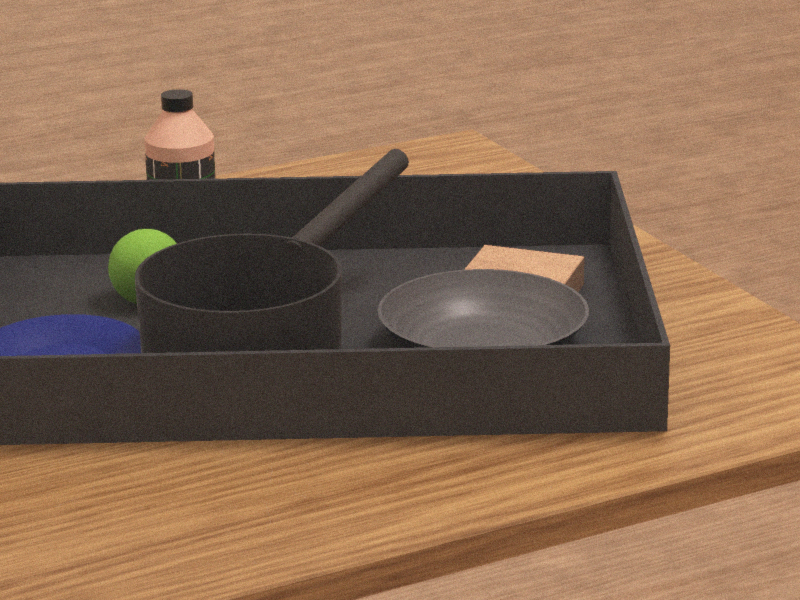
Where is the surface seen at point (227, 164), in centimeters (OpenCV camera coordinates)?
(-35.5, -27.9, 494.2)

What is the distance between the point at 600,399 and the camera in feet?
6.228

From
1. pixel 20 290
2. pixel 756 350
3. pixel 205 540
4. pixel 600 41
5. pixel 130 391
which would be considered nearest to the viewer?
pixel 205 540

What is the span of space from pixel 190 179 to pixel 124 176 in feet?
8.762

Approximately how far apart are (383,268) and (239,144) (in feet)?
9.402

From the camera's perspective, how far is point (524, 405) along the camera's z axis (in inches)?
74.75

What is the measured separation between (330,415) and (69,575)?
28.2cm

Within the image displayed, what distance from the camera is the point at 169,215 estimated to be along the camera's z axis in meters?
2.251

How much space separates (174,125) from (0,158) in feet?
9.207

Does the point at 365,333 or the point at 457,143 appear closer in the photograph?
the point at 365,333

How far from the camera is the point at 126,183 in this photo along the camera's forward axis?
2237 mm

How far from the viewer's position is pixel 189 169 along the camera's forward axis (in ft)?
7.428

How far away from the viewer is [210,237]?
2.042 metres

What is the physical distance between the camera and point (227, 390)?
1888mm

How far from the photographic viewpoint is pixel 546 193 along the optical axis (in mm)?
2251

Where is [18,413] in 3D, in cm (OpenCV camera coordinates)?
(-30.1, 8.9, 189.2)

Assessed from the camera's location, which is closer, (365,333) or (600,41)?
(365,333)
